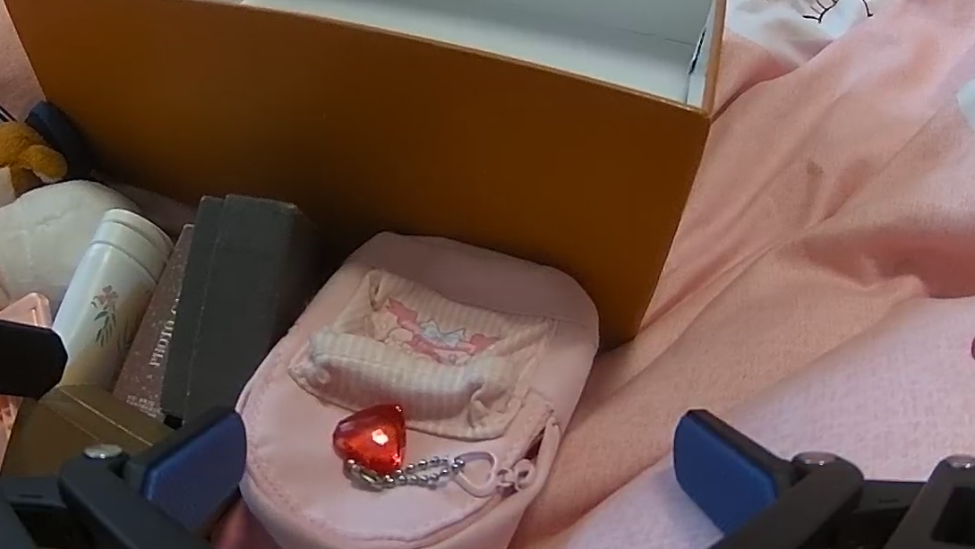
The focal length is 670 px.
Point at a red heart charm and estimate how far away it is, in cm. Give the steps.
Location: (368, 438)
Endpoints: (332, 440), (406, 440)
Span in the image = 406 - 332 = 74 px
Real span ≈ 1.9 cm
Depth = focal length · real span / span in the image = 670 · 1.9 / 74 = 17.2 cm
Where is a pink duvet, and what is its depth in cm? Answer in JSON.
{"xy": [935, 248], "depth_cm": 20.4}
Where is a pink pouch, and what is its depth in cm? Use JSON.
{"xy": [467, 338], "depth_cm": 20.9}
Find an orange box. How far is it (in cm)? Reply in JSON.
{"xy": [239, 50], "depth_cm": 20.5}
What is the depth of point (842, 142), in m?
0.291
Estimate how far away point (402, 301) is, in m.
0.218
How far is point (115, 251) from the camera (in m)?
0.215
